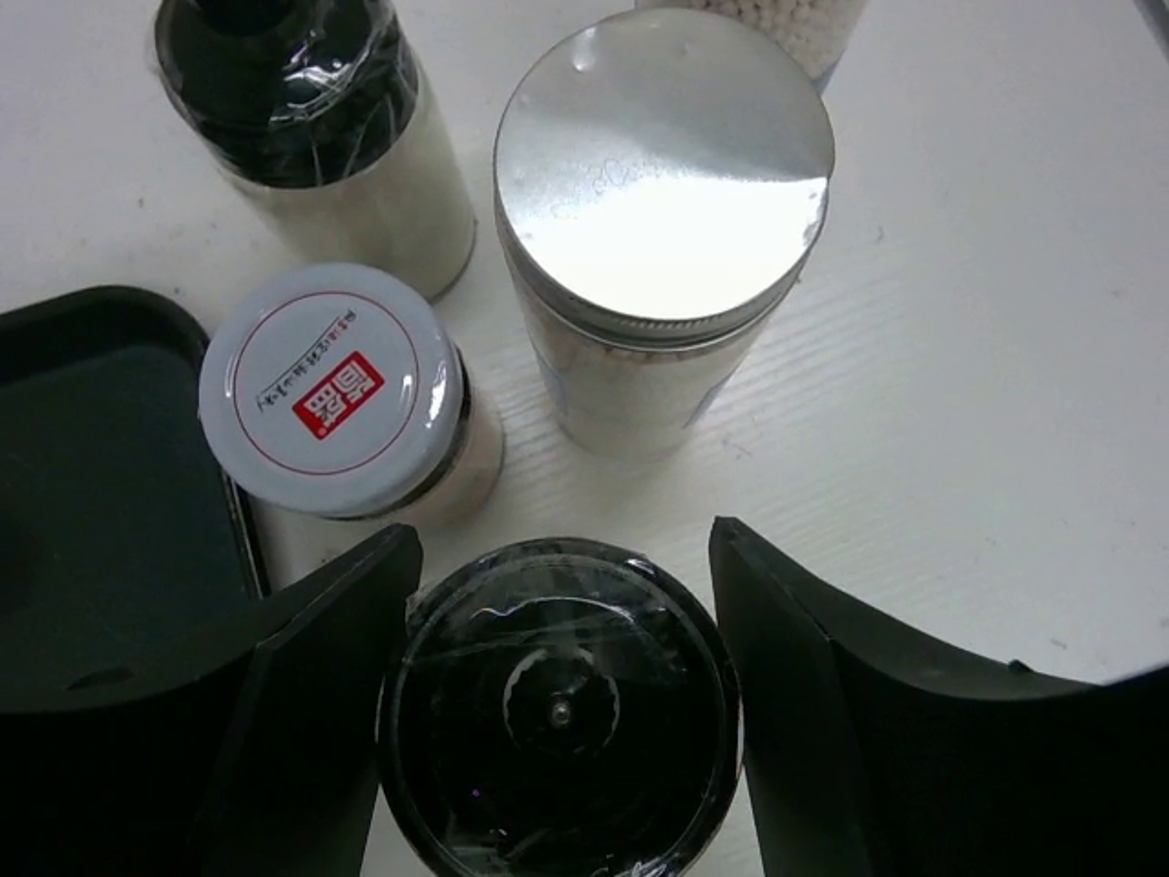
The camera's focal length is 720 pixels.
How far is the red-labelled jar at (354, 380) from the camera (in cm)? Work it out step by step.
True size ~ 6.0 cm
Endpoints: (344, 517), (364, 268)
Size in pixels = sqrt((364 - 344)**2 + (517 - 268)**2) = 250 px
Depth = focal length * true size / size in pixels = 720 * 6.0 / 250 = 17.3 cm
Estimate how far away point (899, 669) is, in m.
0.072
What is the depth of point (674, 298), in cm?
11.6
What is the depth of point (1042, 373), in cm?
26.6
